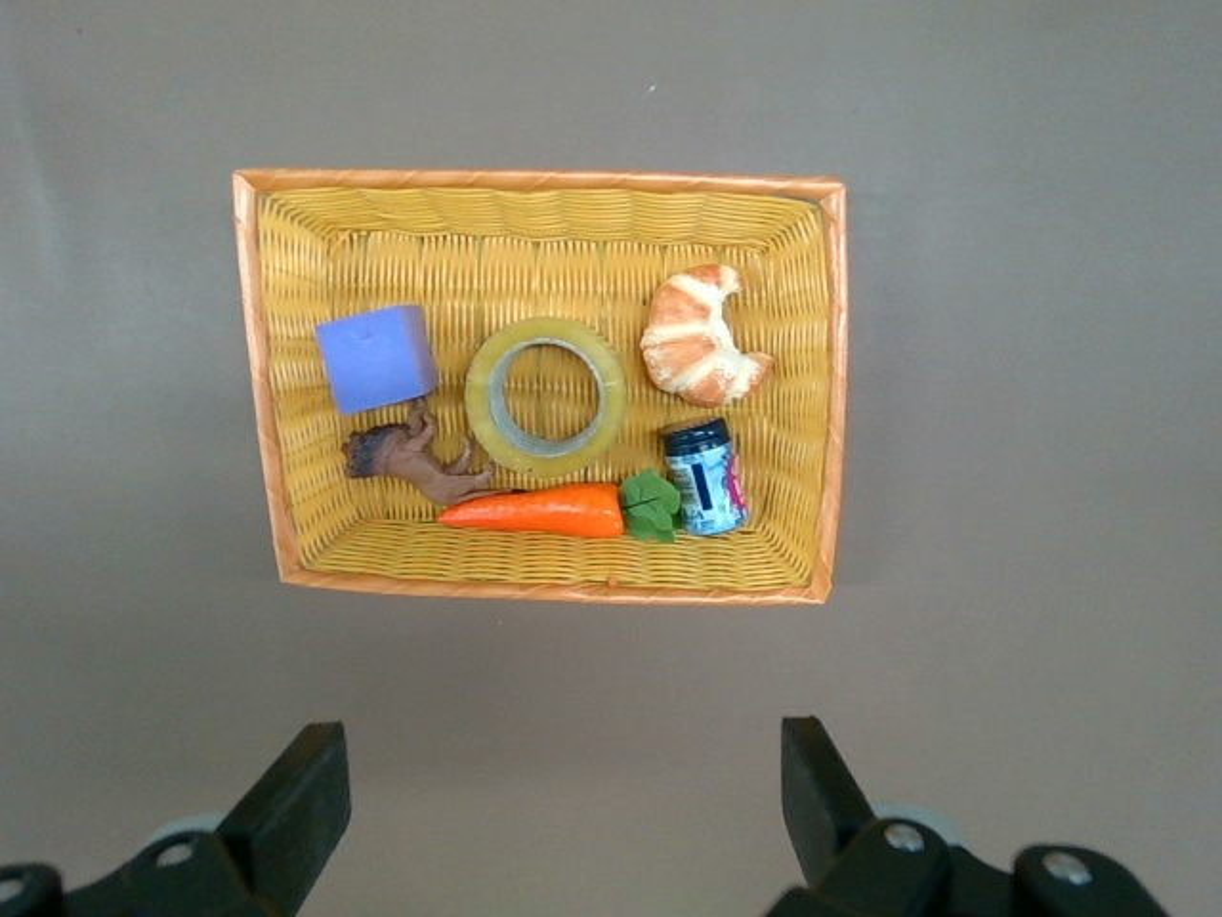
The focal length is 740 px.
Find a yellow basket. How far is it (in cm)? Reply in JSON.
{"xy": [493, 249], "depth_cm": 53.1}
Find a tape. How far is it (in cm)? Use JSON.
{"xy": [524, 453], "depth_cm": 52.6}
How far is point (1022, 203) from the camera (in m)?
0.517
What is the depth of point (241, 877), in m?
0.104
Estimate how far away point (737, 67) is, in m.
0.511
